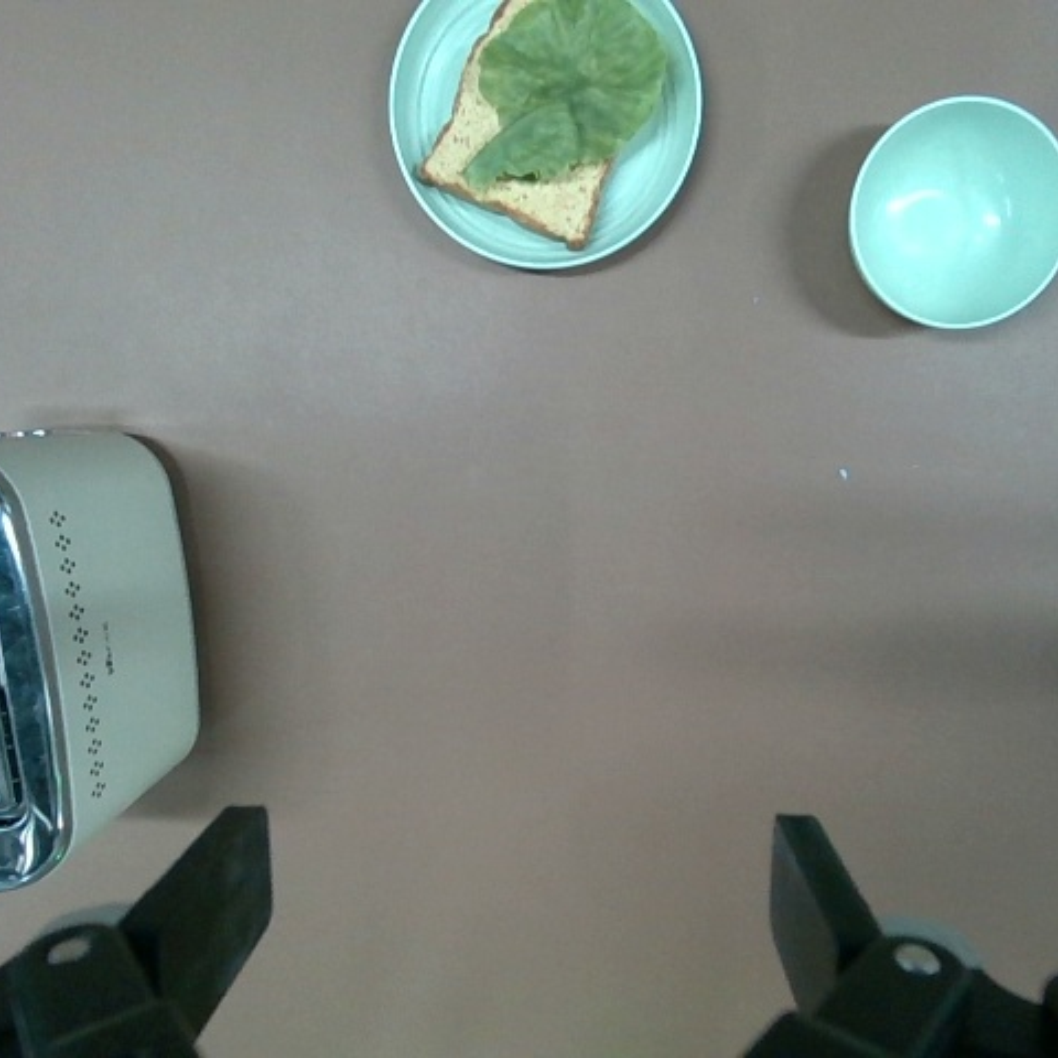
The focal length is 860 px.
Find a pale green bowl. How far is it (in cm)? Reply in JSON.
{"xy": [962, 214], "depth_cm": 55.2}
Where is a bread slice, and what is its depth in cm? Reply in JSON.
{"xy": [552, 208], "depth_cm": 54.8}
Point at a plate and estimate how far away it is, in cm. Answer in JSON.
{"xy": [424, 42], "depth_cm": 54.4}
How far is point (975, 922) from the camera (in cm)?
63.8
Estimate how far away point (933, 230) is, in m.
0.557
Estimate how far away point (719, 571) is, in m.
0.605
